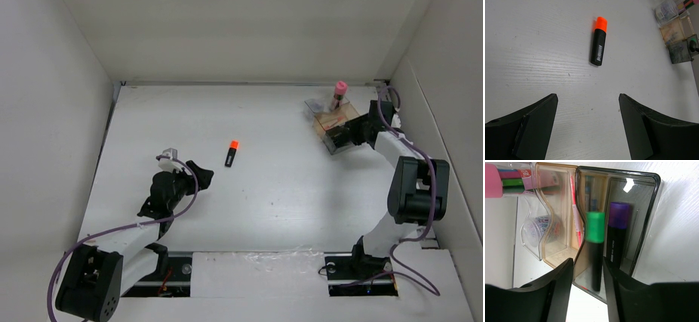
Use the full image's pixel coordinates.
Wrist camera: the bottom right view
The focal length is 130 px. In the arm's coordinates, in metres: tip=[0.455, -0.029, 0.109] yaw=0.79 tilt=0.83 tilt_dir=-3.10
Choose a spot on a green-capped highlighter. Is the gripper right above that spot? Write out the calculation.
Green-capped highlighter: at (594, 252)
Where the gripper would land: (613, 245)
Offset right in the picture ≈ -0.009 m
Offset up in the picture ≈ -0.001 m
Picture right, in the arm's axes = (cos(yaw), sin(yaw)) = (cos(0.79), sin(0.79)) = (0.704, 0.710)
Picture up, in the arm's axes = (-sin(yaw), cos(yaw)) = (-0.710, 0.704)
Move = offset right × picture right + offset up × picture up = -0.009 × (0.704, 0.710) + (-0.001) × (-0.710, 0.704) = (-0.006, -0.007) m
New position = tip + move = (0.455, -0.029) + (-0.006, -0.007) = (0.449, -0.036) m
Length of the move = √((-0.006)² + (-0.007)²) = 0.009 m
Lined up (within 0.02 m)? 0.009 < 0.02, so yes
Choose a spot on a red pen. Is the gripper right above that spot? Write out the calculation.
Red pen: at (574, 212)
Where the gripper would land: (613, 245)
Offset right in the picture ≈ -0.085 m
Offset up in the picture ≈ 0.041 m
Picture right, in the arm's axes = (cos(yaw), sin(yaw)) = (cos(0.79), sin(0.79)) = (0.704, 0.710)
Picture up, in the arm's axes = (-sin(yaw), cos(yaw)) = (-0.710, 0.704)
Move = offset right × picture right + offset up × picture up = -0.085 × (0.704, 0.710) + 0.041 × (-0.710, 0.704) = (-0.089, -0.031) m
New position = tip + move = (0.455, -0.029) + (-0.089, -0.031) = (0.366, -0.060) m
Length of the move = √((-0.089)² + (-0.031)²) = 0.094 m
Lined up (within 0.02 m)? 0.094 ≥ 0.02, so no
